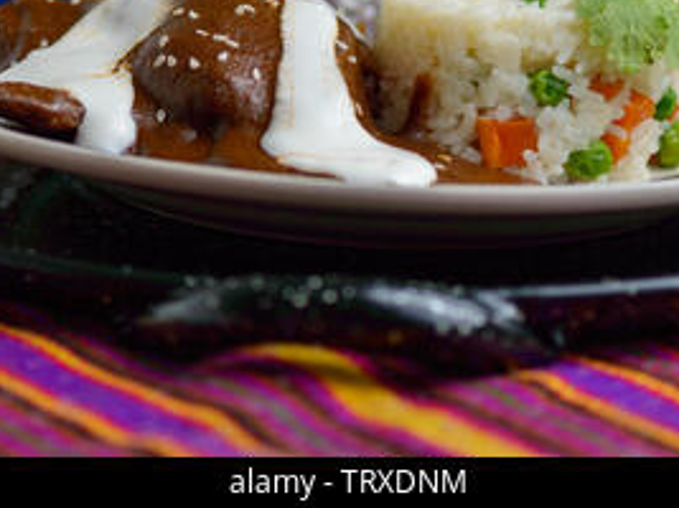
[request] From the camera, how far is the white rice located at (507, 54)? Roughly is fine.
[reply] 28 in
[request] What's the camera depth reading for pixel (591, 262)? Roughly is fine.
[reply] 26 in
[request] Checking: how far is pixel (507, 39) from my camera right now? Roughly is fine.
[reply] 28 in
[request] So how far is the white rice located at (507, 54) from pixel (265, 222)? Roughly is fine.
[reply] 3 in
[request] For this image, determine the depth of pixel (509, 232). Roughly is fine.
[reply] 26 in
[request] Pixel (265, 222) is how far from the camera? Roughly is fine.
[reply] 26 in
